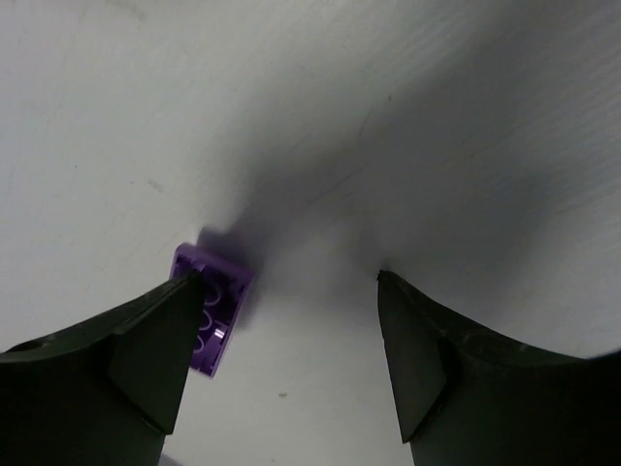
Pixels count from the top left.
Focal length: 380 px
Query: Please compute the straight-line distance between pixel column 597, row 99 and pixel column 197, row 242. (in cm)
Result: 14.7
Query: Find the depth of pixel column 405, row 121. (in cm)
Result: 11.0
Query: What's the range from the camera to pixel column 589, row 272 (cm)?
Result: 12.2
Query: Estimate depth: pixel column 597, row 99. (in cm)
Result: 9.3
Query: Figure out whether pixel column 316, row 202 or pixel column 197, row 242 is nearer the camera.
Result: pixel column 316, row 202
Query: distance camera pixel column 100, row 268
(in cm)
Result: 20.8
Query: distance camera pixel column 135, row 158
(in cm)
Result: 15.0
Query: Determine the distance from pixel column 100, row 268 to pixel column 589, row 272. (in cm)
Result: 22.2
